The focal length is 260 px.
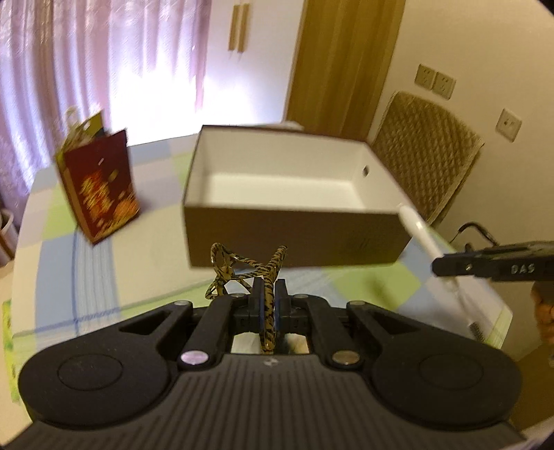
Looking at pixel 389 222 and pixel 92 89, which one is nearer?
pixel 389 222

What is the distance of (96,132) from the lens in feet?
0.941

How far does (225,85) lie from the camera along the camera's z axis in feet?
3.620

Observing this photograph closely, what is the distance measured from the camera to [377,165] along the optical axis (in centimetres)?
46.8

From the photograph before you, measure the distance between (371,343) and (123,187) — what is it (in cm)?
38.6

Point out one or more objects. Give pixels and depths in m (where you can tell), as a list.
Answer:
- padded chair (426, 152): 0.823 m
- striped hair clip (269, 288)
- brown box (294, 235): 0.328 m
- red gift bag (99, 194): 0.309 m
- checked tablecloth (114, 256): 0.342 m

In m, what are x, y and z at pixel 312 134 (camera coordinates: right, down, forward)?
(0.084, -0.174, 0.493)

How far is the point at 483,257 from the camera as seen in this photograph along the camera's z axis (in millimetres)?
170

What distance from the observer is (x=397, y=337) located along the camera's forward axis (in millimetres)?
64

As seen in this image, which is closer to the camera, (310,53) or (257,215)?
(257,215)

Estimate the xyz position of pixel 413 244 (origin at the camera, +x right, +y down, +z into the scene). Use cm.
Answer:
(28.6, 4.7, 46.0)

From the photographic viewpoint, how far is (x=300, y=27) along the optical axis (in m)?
0.602

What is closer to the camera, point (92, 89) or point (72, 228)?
point (72, 228)

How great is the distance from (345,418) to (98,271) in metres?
0.387

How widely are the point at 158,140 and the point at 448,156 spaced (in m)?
0.946

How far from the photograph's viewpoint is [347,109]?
933 millimetres

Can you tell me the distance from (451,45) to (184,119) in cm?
145.4

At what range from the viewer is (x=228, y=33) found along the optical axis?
0.924m
